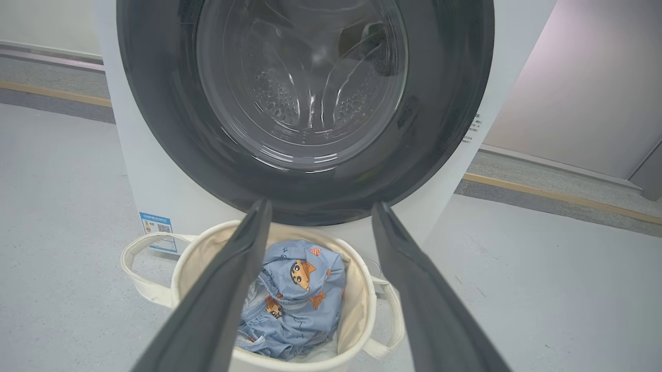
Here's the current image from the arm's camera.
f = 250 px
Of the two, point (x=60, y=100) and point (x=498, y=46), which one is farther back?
point (x=60, y=100)

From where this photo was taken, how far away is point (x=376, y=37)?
331 millimetres

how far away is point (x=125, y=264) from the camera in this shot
396 millimetres

